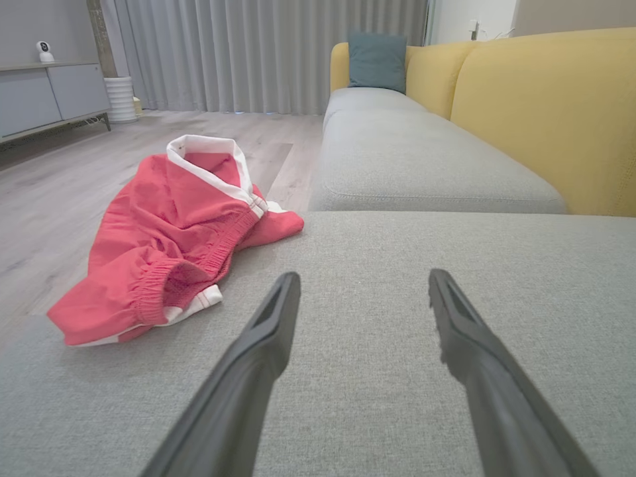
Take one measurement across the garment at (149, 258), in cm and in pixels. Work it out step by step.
True span ≈ 22.4 cm
Edge pixels: (63, 334), (249, 172)
Span in the image = √((249 - 63)² + (334 - 172)²) = 247 px
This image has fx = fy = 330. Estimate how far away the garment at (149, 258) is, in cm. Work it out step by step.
Distance from the camera = focal length · true span / span in the image = 330 · 22.4 / 247 = 29.9 cm
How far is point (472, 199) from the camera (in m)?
0.665
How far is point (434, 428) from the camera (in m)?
0.202
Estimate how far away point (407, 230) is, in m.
0.423
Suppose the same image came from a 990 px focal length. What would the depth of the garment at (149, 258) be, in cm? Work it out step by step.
Distance from the camera = focal length · true span / span in the image = 990 · 22.4 / 247 = 89.8 cm
